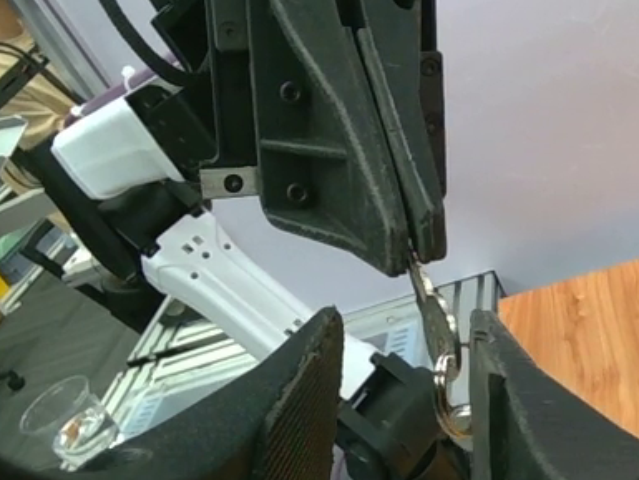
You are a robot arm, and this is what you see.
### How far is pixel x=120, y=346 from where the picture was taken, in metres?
3.120m or so.

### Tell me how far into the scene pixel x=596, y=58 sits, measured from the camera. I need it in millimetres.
I'd estimate 661mm.

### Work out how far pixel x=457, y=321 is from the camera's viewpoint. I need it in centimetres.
I'd estimate 79.7cm.

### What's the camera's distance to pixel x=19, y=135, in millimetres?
Looks like 730mm.

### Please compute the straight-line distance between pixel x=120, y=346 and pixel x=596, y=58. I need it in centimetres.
Straight line: 275.3cm.

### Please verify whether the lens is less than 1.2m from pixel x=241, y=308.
Yes

